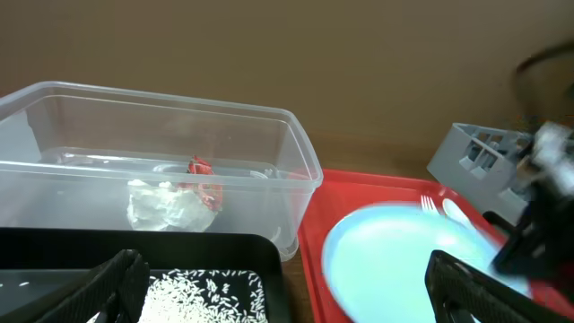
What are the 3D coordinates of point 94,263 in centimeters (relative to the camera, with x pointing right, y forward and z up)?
(-17.4, 25.9, -9.1)

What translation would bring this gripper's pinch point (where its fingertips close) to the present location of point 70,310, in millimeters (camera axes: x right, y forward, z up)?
(-47, -32, 1)

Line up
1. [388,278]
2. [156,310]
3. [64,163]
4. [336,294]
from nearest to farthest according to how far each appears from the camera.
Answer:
1. [156,310]
2. [336,294]
3. [388,278]
4. [64,163]

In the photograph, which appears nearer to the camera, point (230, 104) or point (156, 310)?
point (156, 310)

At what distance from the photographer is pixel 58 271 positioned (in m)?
0.251

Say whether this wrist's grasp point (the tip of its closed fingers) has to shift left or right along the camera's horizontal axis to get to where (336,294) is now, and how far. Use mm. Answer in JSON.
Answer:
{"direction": "right", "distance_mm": 47}

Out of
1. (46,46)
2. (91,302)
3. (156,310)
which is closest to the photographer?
(91,302)

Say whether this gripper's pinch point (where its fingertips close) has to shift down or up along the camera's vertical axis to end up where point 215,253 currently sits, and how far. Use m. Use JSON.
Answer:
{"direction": "down", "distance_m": 0.054}

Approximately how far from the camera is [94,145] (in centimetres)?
39.2

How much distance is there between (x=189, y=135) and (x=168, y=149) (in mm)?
39

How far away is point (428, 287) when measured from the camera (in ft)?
0.310

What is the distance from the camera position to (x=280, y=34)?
538mm

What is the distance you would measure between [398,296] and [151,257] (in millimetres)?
248

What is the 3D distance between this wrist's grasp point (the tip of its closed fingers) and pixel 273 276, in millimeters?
188

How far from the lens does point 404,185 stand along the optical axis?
497 mm

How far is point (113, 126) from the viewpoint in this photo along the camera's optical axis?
38.3cm

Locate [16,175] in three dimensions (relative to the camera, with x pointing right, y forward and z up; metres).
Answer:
(-0.203, 0.215, -0.010)

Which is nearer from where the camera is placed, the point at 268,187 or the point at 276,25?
the point at 268,187

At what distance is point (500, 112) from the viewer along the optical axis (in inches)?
27.56

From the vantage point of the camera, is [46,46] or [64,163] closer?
[64,163]

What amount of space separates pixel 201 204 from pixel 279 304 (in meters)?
0.110

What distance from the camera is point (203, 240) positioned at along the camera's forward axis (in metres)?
0.270

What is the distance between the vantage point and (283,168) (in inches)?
16.32

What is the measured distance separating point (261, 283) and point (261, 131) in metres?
0.214

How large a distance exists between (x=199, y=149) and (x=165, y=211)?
0.172 meters

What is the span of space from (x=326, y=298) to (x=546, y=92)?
771 mm

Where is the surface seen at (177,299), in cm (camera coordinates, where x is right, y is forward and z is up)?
(-9.6, 25.1, -11.9)
